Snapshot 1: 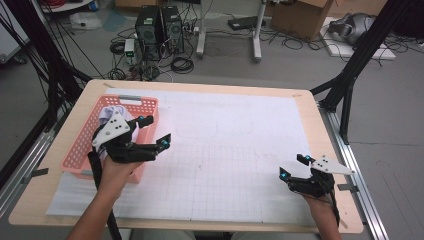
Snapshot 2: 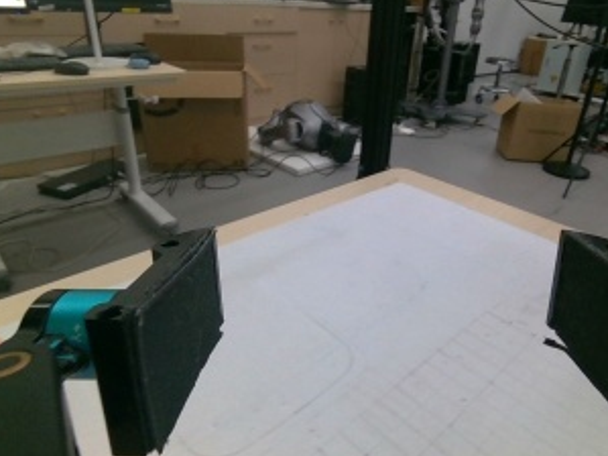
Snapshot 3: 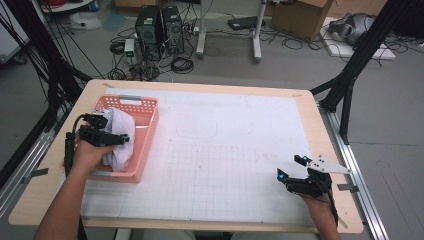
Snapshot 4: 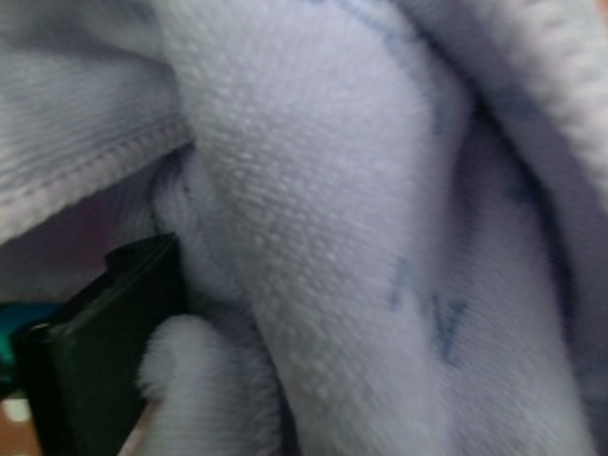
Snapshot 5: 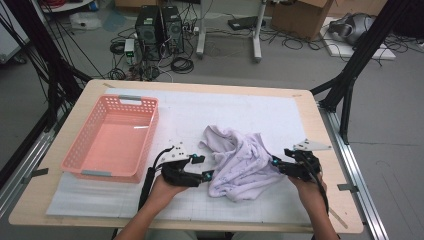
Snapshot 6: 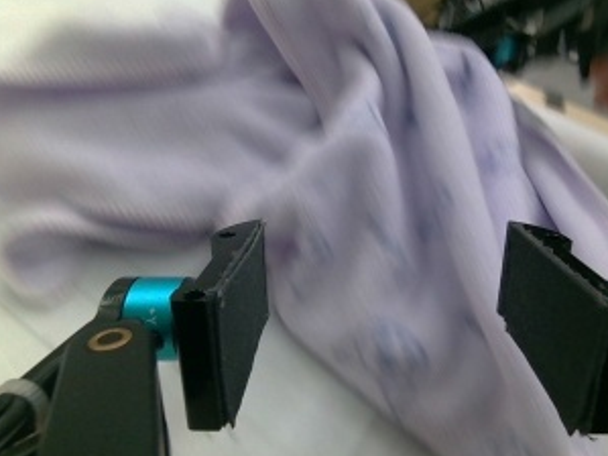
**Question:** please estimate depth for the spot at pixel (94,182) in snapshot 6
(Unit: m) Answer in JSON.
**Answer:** {"estimate_m": 0.17}

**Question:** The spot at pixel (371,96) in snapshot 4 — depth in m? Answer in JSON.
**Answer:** {"estimate_m": 0.06}

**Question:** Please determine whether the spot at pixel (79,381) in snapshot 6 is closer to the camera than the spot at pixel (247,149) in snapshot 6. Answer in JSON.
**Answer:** {"estimate": true}

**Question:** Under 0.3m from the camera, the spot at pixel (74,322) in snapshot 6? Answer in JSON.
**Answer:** {"estimate": true}

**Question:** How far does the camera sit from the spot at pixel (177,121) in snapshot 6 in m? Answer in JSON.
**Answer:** {"estimate_m": 0.18}

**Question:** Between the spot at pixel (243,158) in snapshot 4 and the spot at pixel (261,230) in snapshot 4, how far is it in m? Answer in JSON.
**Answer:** {"estimate_m": 0.01}

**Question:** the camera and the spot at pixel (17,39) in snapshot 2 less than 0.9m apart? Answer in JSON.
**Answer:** {"estimate": false}

